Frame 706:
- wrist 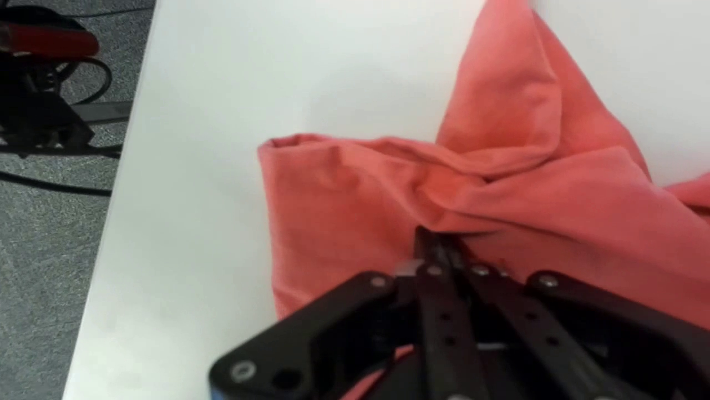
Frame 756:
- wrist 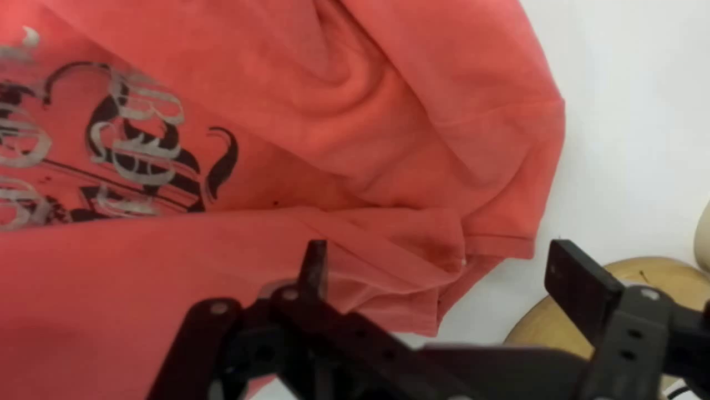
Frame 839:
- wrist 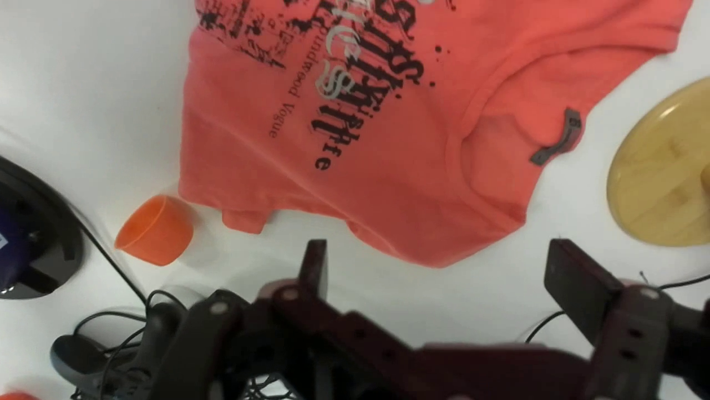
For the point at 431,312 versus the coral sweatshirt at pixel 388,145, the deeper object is the point at 431,312.
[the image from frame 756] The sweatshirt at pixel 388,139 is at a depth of 170 mm.
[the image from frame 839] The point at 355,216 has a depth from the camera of 347 mm.
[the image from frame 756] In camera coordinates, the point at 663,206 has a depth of 251 mm.
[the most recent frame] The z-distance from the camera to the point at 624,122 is 341 mm.
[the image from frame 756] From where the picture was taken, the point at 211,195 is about 167 mm away.
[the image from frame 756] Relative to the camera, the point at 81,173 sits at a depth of 153 mm.
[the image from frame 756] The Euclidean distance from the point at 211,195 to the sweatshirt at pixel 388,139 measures 76 mm.
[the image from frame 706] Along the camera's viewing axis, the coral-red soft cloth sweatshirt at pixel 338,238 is 169 mm out.
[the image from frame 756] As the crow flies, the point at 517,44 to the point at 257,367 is 141 mm.
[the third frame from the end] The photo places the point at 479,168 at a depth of 144 mm.
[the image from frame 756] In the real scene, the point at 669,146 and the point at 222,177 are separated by 239 mm, point to point.
